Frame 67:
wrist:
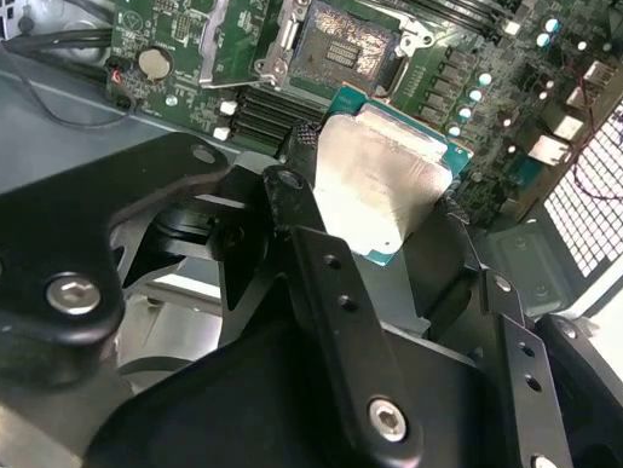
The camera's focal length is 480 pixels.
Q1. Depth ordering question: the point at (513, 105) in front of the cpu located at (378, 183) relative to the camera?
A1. no

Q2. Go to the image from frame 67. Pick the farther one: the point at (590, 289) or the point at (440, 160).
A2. the point at (590, 289)

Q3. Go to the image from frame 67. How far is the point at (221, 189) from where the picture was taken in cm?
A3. 11 cm

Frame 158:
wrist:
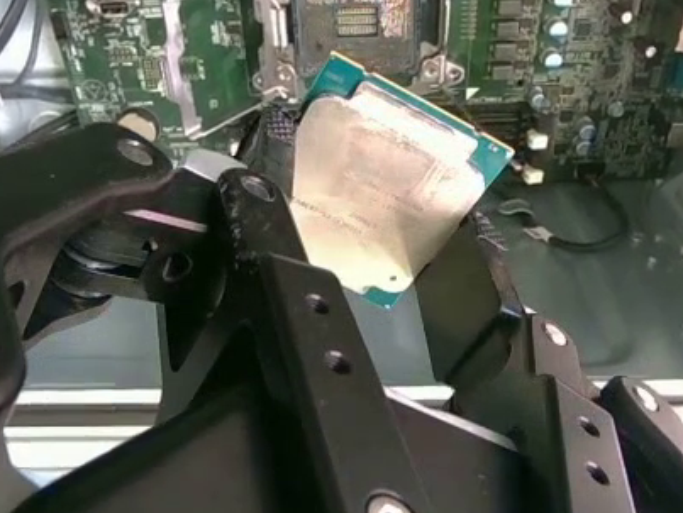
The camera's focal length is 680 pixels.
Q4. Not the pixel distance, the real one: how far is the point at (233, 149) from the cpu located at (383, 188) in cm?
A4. 21 cm

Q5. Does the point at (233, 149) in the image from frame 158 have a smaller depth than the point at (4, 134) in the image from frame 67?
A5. no

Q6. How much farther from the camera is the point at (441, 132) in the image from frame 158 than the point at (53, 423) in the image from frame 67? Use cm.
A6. 8 cm

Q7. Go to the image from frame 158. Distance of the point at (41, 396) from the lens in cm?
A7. 24 cm

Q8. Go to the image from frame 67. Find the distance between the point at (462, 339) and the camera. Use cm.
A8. 10 cm

